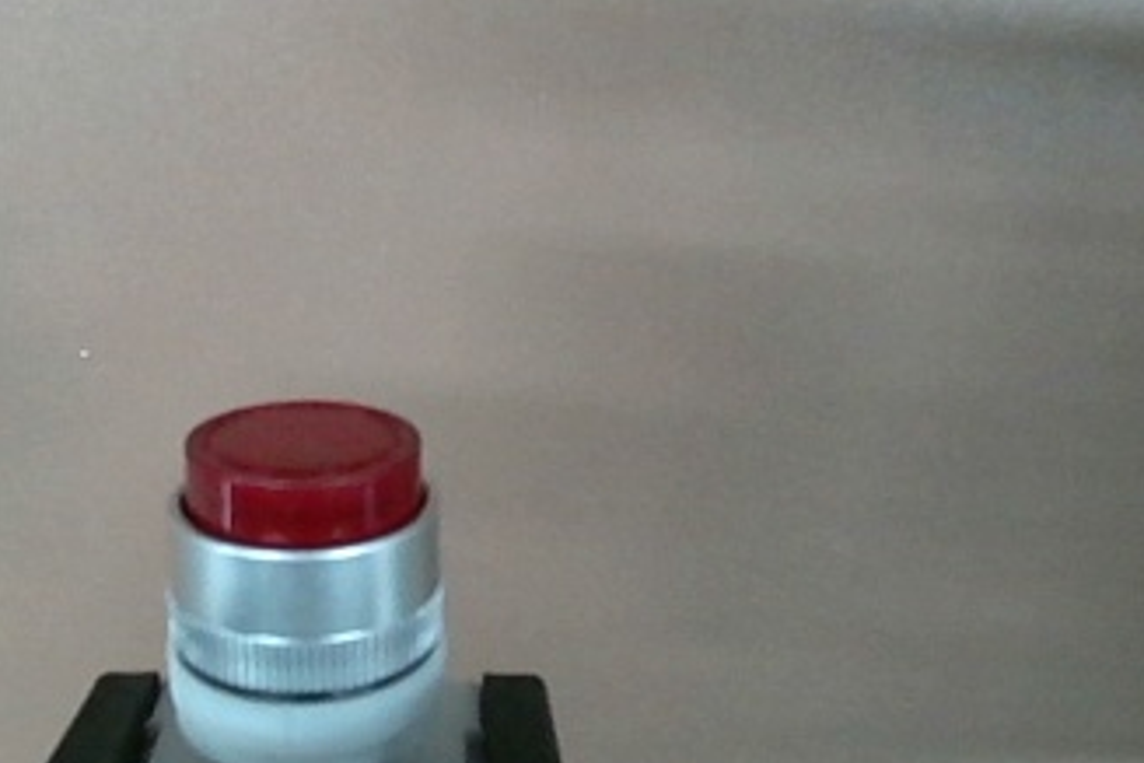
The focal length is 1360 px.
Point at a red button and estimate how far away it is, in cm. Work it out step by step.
Position in the image: (285, 477)
Edge pixels: (187, 476), (421, 476)
Apparent span = 421 - 187 = 234 px
Physical span ~ 2.3 cm
Distance from the camera = focal length * physical span / apparent span = 1360 * 2.3 / 234 = 13.4 cm
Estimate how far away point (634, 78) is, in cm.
27.7
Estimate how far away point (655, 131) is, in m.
0.280
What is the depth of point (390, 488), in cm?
13.0
